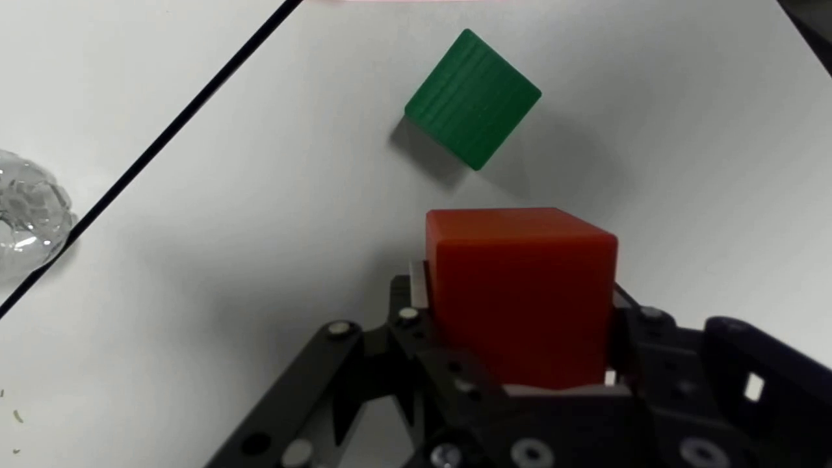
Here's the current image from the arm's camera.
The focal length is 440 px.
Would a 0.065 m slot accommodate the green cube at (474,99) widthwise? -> Yes.
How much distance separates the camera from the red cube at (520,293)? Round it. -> I'd say 13 cm.
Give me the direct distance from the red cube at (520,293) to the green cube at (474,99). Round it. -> About 12 cm apart.
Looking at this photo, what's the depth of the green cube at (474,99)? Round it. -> About 22 cm.
